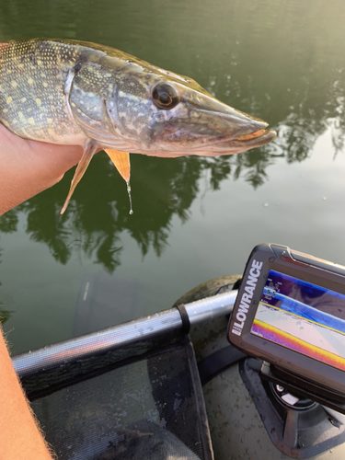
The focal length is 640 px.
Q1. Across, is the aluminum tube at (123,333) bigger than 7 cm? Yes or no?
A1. no

